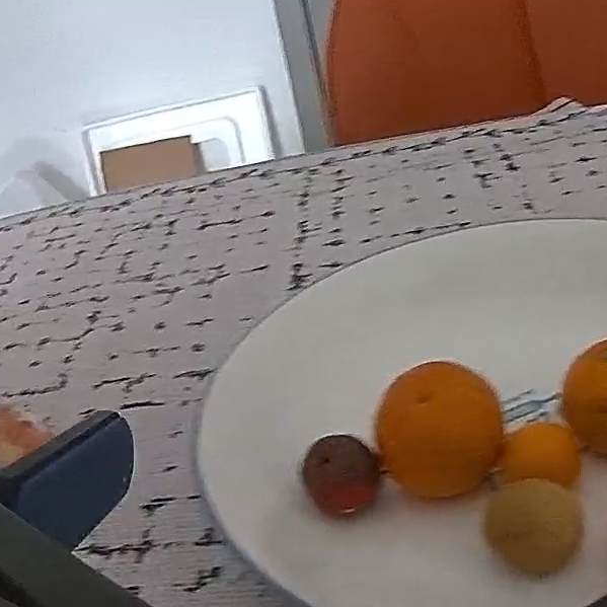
Which side edge of the image is the small orange fruit at x=540, y=453 not nearer to than the dark red fruit at x=342, y=473, right or left? left
After spinning the image a full circle, would the white plate at x=509, y=279 lie right or left of centre? right
If I flick the yellow round fruit at x=533, y=525 sideways toward whichever left-or-right border of the image is closest, does it go right or left? right
Is a small leftward camera yaw a good way to centre the yellow round fruit at x=533, y=525? no
Were the wrist camera rolled upside down about its lens axis, would the small orange fruit at x=540, y=453 show up to the left or right of the dark red fruit at x=342, y=473? left
